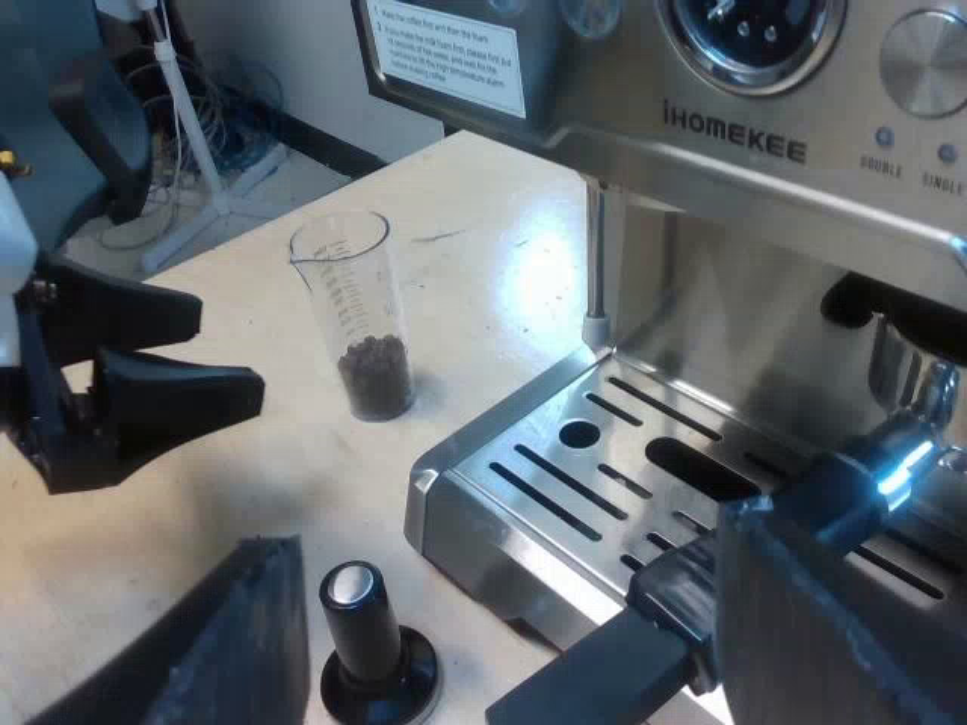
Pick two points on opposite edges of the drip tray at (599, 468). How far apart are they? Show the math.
Real span ≈ 14.2 cm
Opposite edges: (458, 583), (700, 394)
Apparent span = √((700 − 458)² + (583 − 394)²) = 307 px
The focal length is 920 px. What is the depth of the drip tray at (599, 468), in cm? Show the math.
Depth = focal length × real span ÷ apparent span = 920 × 14.2 ÷ 307 = 42.6 cm
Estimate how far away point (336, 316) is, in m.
0.484
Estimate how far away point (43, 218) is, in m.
1.283
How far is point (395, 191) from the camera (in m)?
0.750
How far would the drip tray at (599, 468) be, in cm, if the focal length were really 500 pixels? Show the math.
Depth = focal length × real span ÷ apparent span = 500 × 14.2 ÷ 307 = 23.1 cm
